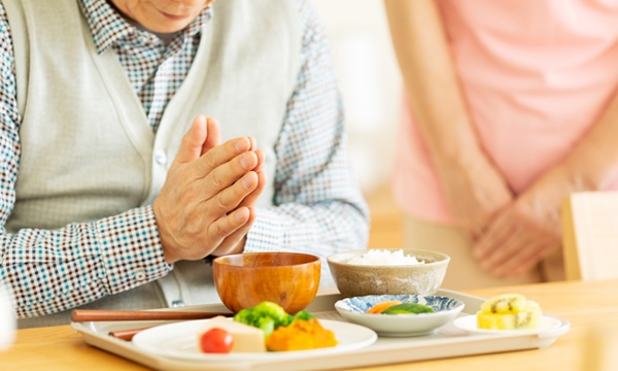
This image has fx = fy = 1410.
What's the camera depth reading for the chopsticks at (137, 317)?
About 1.53 m
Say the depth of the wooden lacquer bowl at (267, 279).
About 1.49 m
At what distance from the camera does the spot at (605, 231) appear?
About 2.00 m
